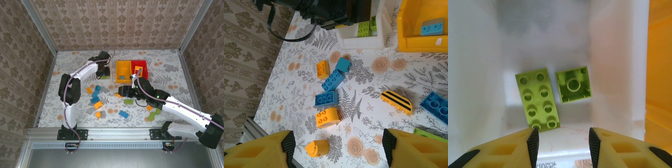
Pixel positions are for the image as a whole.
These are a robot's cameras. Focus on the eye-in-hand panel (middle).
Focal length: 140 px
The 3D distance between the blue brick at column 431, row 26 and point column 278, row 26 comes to 666 millimeters.
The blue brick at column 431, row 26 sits 237 millimeters from the camera.
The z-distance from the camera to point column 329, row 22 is 238 millimeters.
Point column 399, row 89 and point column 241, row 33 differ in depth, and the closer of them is point column 399, row 89.
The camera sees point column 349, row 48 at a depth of 352 millimeters.
